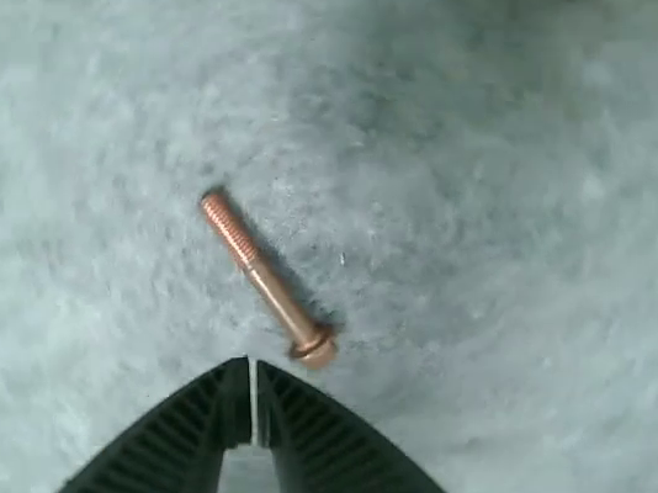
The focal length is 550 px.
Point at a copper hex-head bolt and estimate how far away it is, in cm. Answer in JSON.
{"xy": [313, 346], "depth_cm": 21.5}
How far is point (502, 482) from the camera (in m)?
0.25
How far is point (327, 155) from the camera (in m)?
0.19
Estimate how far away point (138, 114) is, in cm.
18.5
